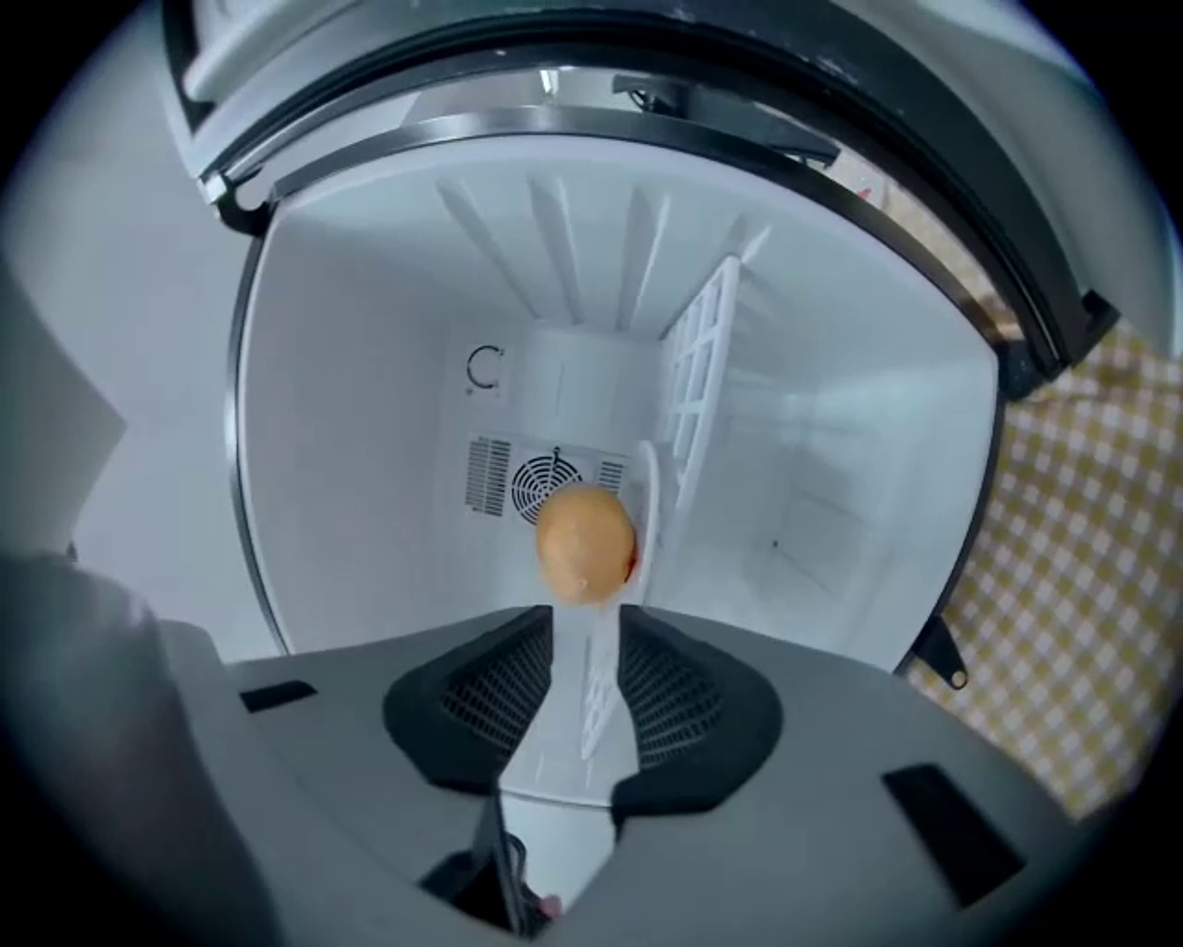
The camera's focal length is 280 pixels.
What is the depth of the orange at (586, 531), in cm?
16.3
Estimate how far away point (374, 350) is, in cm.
18.0
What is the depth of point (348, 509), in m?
0.188
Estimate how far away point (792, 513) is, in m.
0.239
